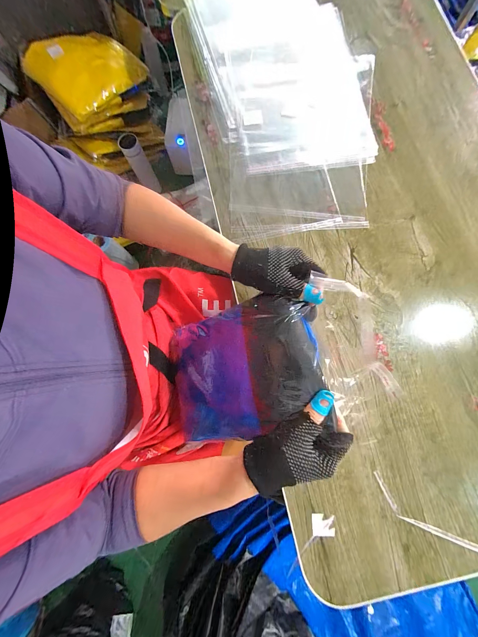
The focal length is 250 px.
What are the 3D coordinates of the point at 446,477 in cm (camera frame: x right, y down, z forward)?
(31.8, 24.3, 37.9)

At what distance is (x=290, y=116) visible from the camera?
510 mm

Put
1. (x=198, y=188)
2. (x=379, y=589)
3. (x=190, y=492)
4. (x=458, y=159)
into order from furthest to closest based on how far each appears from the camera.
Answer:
(x=198, y=188) → (x=458, y=159) → (x=379, y=589) → (x=190, y=492)

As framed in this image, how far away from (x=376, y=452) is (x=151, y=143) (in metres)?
1.185

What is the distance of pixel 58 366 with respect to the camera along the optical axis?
202 mm

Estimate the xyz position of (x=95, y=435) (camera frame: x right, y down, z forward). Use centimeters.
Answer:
(-12.9, 10.6, 22.2)

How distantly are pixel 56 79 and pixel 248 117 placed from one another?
24.72 inches

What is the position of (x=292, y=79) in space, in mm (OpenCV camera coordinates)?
(112, -501, 519)

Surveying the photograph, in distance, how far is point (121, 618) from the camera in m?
0.697

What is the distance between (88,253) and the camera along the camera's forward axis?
232mm

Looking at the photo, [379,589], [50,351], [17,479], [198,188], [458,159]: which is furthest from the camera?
[198,188]

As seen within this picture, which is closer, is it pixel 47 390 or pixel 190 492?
pixel 47 390

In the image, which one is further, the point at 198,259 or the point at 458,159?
the point at 458,159

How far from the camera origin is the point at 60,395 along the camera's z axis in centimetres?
20.1

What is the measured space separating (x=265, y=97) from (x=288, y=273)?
447 mm

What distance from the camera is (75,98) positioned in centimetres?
70.3

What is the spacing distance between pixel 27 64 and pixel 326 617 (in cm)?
174.0

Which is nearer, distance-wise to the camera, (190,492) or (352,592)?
(190,492)

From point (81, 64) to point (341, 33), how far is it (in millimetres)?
680

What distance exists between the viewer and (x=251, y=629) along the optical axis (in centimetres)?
60.3

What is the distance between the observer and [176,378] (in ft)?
1.437

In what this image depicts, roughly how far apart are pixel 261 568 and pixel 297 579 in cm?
13.3

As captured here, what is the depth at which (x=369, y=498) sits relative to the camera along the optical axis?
0.379m
